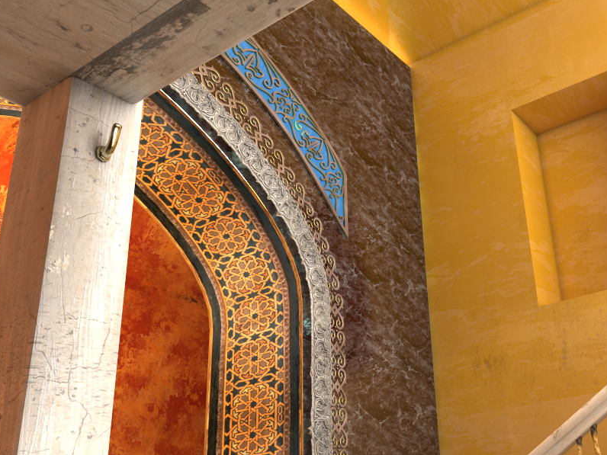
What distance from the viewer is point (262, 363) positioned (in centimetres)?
576

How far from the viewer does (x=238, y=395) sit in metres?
5.84

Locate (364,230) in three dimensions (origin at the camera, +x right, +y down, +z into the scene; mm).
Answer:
(625, 31, 6670)

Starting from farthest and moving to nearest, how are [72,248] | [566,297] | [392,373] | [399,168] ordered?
1. [399,168]
2. [566,297]
3. [392,373]
4. [72,248]

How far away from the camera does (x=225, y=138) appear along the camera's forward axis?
5400mm

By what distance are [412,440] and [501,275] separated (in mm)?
1924

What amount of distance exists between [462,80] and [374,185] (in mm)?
1940

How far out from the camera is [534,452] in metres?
4.23

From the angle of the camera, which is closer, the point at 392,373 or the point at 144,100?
the point at 144,100

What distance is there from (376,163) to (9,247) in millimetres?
5564

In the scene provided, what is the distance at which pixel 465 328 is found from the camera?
22.2 ft

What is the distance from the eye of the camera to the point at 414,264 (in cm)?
721

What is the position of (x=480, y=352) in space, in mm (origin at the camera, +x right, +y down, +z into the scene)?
(1852, 1311, 6552)

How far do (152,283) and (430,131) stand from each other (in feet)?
12.8

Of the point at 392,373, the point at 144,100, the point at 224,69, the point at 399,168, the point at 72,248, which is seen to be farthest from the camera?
the point at 399,168

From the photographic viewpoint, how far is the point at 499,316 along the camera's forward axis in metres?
6.52

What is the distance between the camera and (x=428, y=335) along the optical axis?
276 inches

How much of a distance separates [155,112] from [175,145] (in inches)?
12.6

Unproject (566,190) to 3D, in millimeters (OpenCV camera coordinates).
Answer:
(3033, -442, 7194)

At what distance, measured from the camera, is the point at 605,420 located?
5.45m

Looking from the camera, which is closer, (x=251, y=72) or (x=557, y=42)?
(x=251, y=72)

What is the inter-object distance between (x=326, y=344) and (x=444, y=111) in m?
3.67
